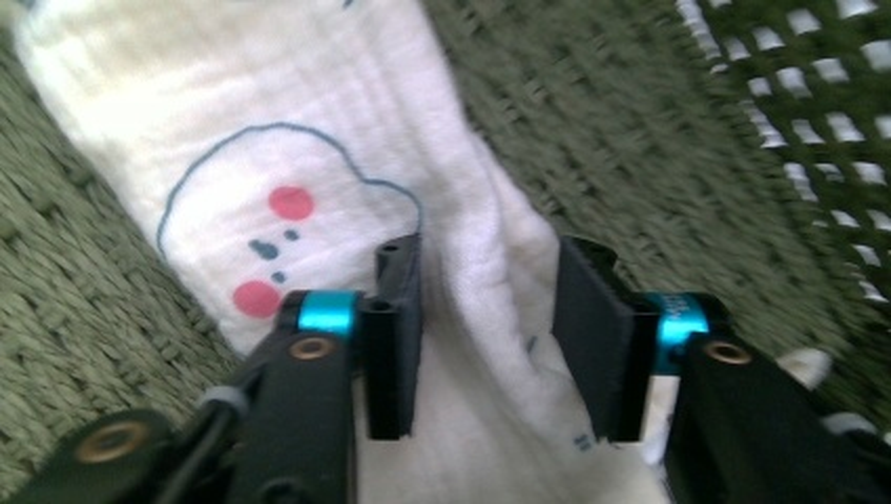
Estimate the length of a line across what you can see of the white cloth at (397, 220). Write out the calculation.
True span ≈ 7.3 cm
Edges: (221, 324), (495, 164)
Span in pixels = √((495 − 221)² + (324 − 164)²) = 317 px
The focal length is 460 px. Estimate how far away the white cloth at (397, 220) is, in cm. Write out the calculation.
Distance from the camera = focal length × true span / span in pixels = 460 × 7.3 / 317 = 10.6 cm
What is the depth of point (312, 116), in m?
0.111
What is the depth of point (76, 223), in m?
0.109
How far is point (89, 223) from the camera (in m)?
0.109
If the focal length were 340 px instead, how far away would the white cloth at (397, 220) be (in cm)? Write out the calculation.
Distance from the camera = focal length × true span / span in pixels = 340 × 7.3 / 317 = 7.8 cm
